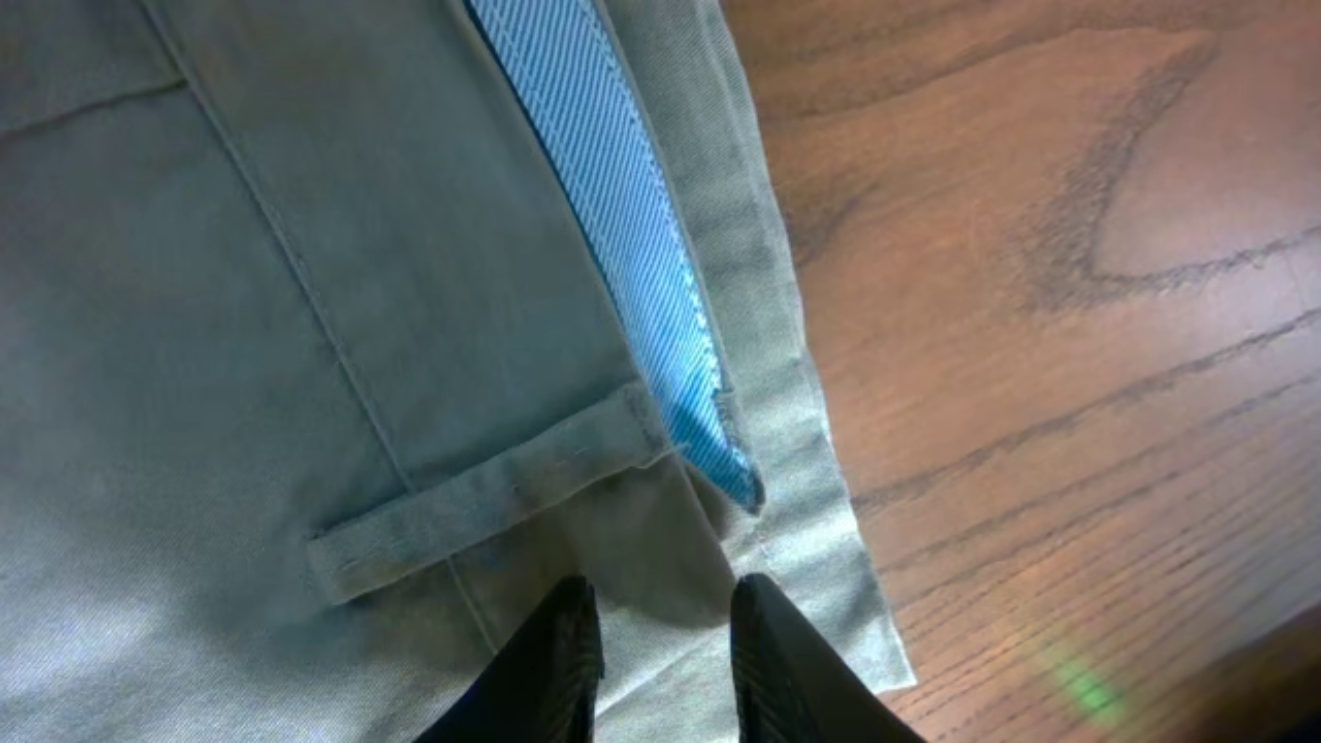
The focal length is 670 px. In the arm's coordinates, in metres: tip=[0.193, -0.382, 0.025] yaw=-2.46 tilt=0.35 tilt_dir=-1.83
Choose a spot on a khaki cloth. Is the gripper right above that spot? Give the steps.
Khaki cloth: pixel (310, 310)
Going straight down, the gripper lands at: (632, 552)
Gap right in the picture ~ -0.045 m
Gap up in the picture ~ 0.041 m
Picture right, in the arm's axes = (cos(yaw), sin(yaw)) = (cos(-2.46), sin(-2.46)) = (-0.777, -0.630)
Picture up, in the arm's axes = (-sin(yaw), cos(yaw)) = (0.630, -0.777)
Move = gap right * picture right + gap up * picture up = -0.045 * (-0.777, -0.630) + 0.041 * (0.630, -0.777) = (0.061, -0.004) m
New position = tip + move = (0.193, -0.382) + (0.061, -0.004) = (0.254, -0.386) m
Distance to move = sqrt(0.061**2 + (-0.004)**2) = 0.061 m
Lined up (within 0.02 m)? 0.061 >= 0.02, so no
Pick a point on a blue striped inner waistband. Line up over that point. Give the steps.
Blue striped inner waistband: pixel (618, 207)
Going straight down, the gripper lands at: (632, 552)
Gap right in the picture ~ 0.000 m
Gap up in the picture ~ 0.055 m
Picture right, in the arm's axes = (cos(yaw), sin(yaw)) = (cos(-2.46), sin(-2.46)) = (-0.777, -0.630)
Picture up, in the arm's axes = (-sin(yaw), cos(yaw)) = (0.630, -0.777)
Move = gap right * picture right + gap up * picture up = 0.000 * (-0.777, -0.630) + 0.055 * (0.630, -0.777) = (0.035, -0.043) m
New position = tip + move = (0.193, -0.382) + (0.035, -0.043) = (0.228, -0.425) m
Distance to move = sqrt(0.035**2 + (-0.043)**2) = 0.055 m
Lined up before moving (within 0.02 m)? 0.055 >= 0.02, so no
